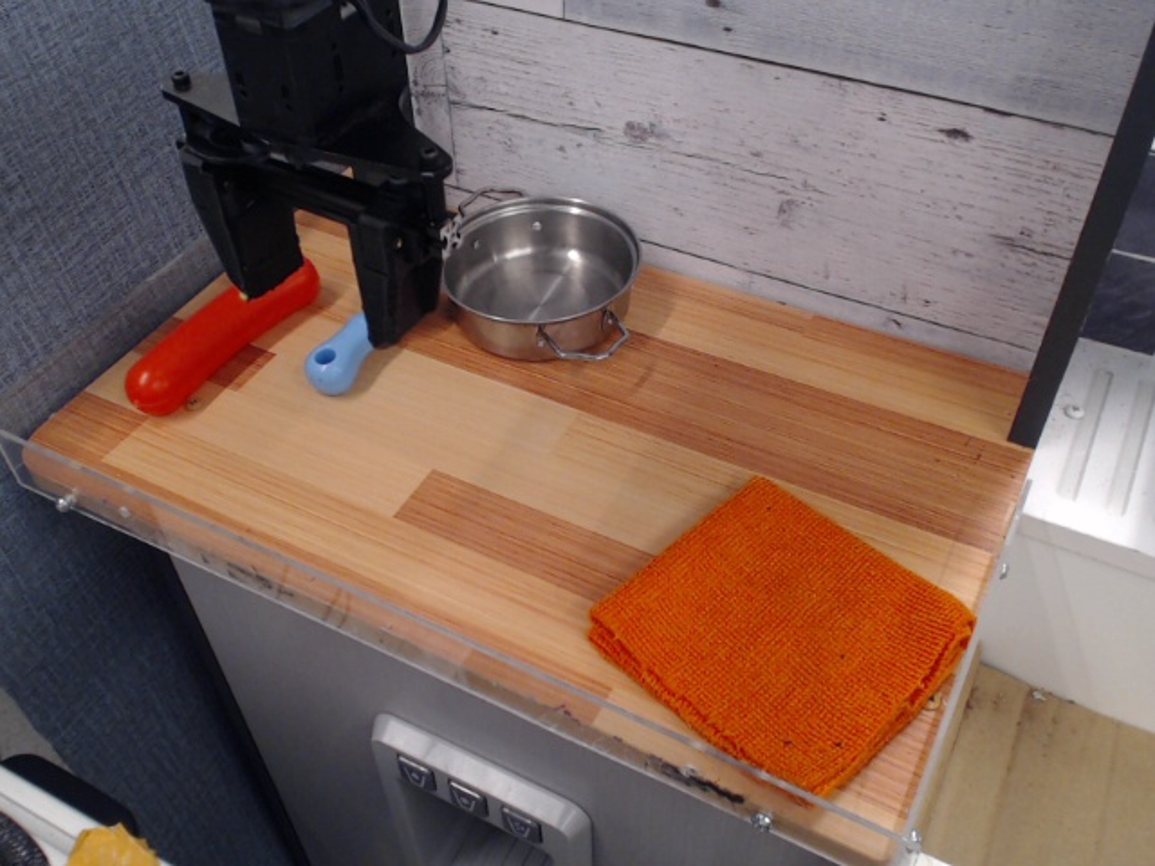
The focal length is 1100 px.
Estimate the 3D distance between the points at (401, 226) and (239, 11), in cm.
6.7
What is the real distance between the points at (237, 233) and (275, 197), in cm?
2.1
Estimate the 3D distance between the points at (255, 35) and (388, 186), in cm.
5.1
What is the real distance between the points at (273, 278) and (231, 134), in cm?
5.2
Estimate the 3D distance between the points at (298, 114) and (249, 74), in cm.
1.7
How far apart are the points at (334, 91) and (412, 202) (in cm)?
3.6
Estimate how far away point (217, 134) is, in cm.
32.9
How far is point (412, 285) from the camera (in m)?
0.34
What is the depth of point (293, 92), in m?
0.29
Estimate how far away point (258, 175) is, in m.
0.33
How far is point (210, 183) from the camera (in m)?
0.33
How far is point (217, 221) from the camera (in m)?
0.34
